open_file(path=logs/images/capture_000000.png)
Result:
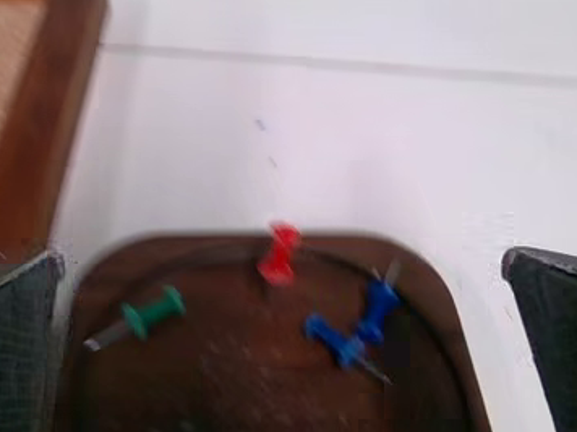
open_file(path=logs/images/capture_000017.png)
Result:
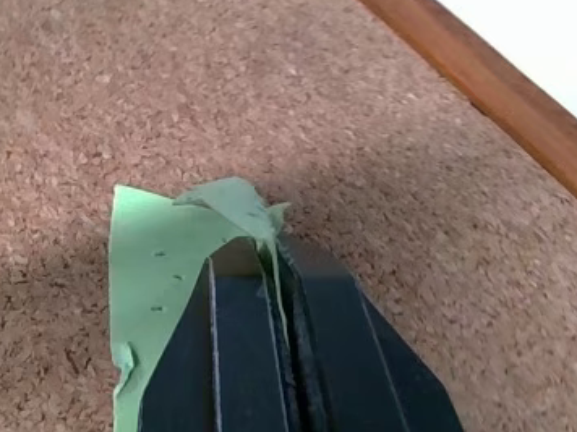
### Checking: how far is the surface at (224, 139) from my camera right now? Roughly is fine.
13 centimeters

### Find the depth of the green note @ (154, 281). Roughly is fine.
10 centimeters

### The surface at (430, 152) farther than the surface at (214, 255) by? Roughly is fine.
5 centimeters

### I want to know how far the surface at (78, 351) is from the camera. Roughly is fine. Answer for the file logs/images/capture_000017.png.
9 centimeters

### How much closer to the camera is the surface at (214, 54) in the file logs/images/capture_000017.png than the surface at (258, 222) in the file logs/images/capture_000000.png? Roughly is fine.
4 centimeters

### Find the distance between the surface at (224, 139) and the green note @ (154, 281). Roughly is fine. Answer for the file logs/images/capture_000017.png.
4 centimeters

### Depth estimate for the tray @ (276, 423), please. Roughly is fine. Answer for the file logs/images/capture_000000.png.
14 centimeters

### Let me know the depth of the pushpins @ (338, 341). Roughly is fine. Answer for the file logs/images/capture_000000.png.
15 centimeters

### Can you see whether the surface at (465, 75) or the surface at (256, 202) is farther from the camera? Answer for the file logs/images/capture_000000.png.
the surface at (465, 75)

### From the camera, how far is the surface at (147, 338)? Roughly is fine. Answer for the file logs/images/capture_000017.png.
10 centimeters

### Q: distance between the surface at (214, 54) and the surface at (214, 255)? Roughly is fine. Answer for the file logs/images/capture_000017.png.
6 centimeters

